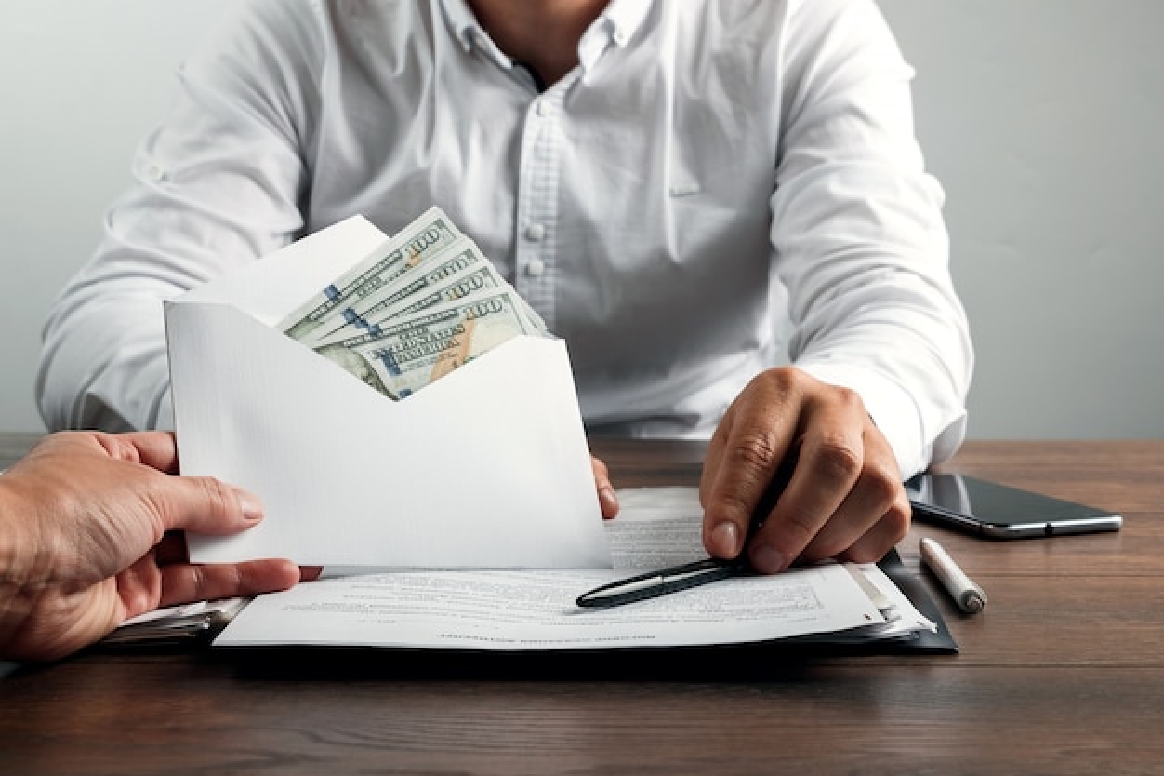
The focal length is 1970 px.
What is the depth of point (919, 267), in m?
1.267
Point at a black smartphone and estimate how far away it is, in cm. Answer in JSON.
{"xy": [1001, 508], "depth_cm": 102.9}
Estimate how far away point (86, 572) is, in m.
0.767
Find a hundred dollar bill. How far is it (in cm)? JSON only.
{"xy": [426, 291], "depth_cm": 90.9}
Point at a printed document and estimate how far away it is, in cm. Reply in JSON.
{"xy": [555, 600], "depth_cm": 81.4}
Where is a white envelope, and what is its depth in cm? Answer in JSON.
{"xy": [374, 443], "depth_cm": 87.4}
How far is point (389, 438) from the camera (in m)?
0.877
